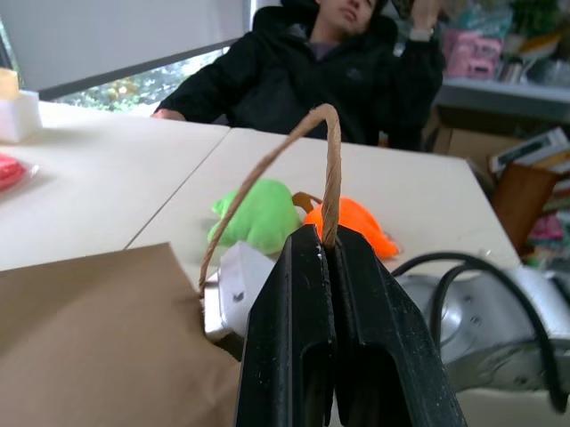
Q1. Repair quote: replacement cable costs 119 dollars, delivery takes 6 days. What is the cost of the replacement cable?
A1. 119 dollars

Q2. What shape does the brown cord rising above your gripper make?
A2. A tall, narrow arch

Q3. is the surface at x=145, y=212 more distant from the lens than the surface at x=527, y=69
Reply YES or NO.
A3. NO

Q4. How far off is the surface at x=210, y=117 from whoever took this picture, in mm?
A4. 897 millimeters

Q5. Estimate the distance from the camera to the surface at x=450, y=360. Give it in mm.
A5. 179 millimeters

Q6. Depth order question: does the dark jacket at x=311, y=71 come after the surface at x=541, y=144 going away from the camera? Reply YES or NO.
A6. NO

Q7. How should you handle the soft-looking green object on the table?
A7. Grip it gently, without squeezing hard

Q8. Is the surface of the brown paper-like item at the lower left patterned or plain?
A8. Plain, with no visible pattern

